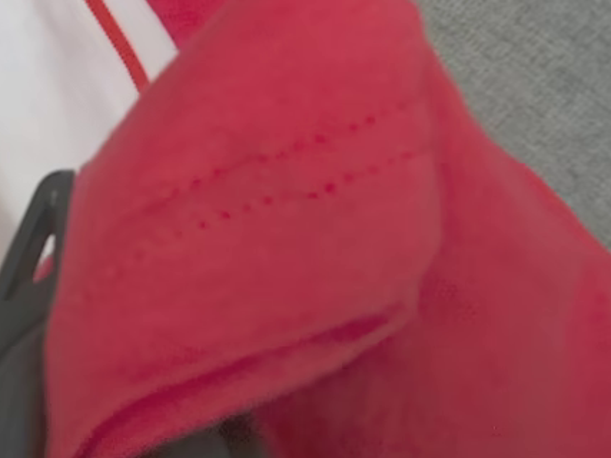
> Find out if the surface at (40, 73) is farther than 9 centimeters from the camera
yep
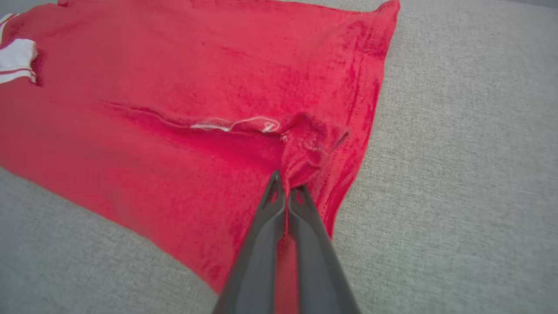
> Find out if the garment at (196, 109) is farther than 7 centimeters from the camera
yep
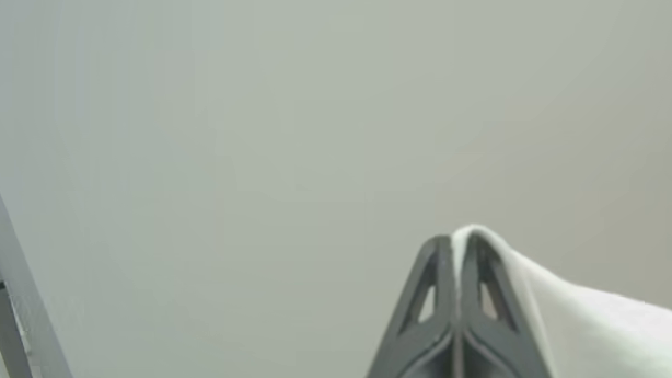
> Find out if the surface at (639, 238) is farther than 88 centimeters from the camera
nope
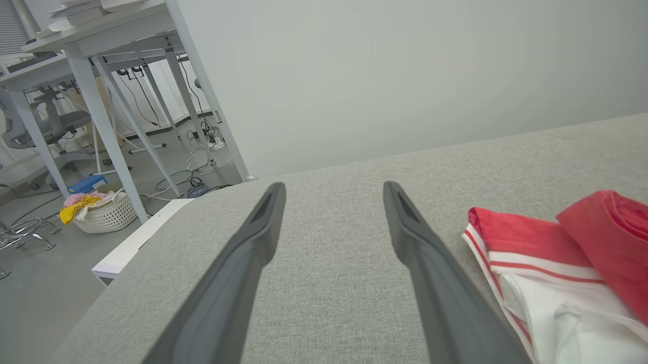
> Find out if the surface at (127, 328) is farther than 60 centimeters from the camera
nope
